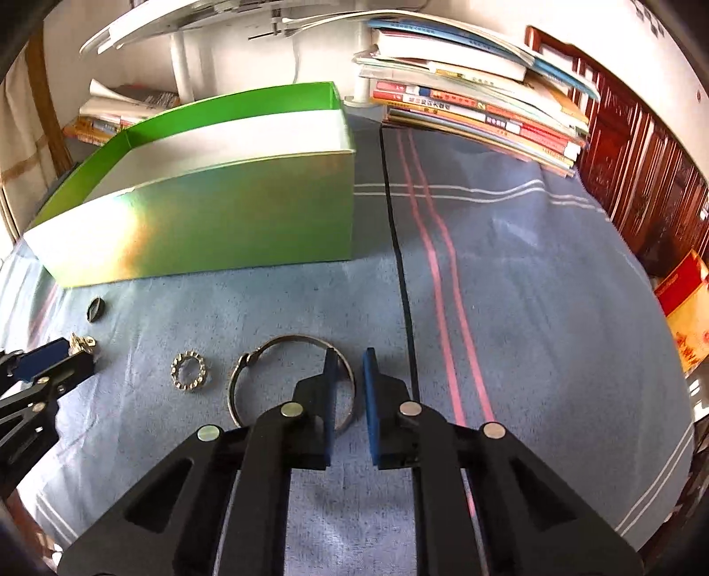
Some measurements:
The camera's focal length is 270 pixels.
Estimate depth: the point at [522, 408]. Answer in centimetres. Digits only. 11.4
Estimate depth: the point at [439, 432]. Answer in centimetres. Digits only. 6.5
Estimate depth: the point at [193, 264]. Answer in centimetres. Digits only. 15.8
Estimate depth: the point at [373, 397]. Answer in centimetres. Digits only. 8.7
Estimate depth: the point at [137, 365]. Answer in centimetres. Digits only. 12.3
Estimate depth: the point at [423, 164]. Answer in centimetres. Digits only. 25.3
